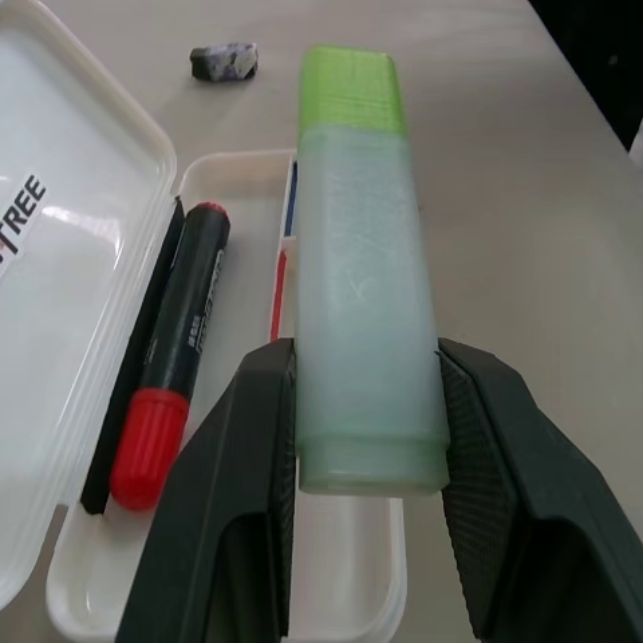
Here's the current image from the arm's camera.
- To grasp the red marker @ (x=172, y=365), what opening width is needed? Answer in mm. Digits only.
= 18
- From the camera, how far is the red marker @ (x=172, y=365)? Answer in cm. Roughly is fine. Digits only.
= 17
